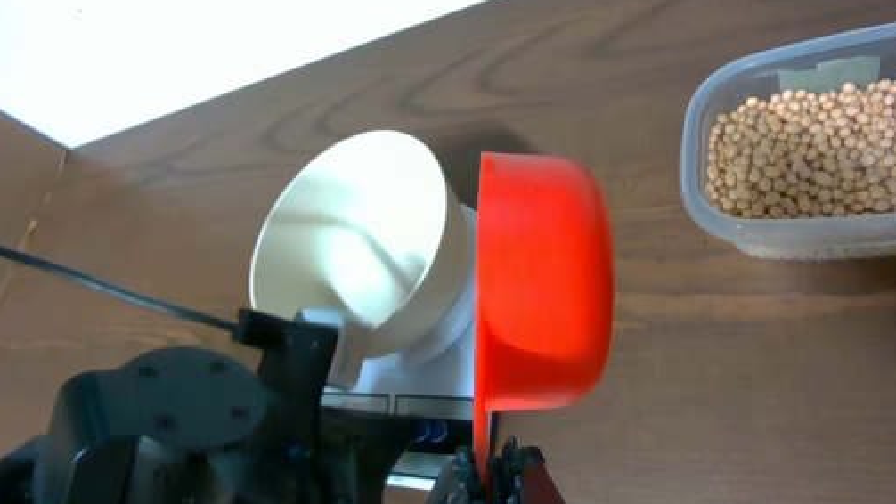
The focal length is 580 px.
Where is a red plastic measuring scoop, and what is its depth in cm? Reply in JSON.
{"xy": [542, 211], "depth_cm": 9.6}
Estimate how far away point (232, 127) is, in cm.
72.1
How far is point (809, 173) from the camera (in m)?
0.30
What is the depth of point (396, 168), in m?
0.42
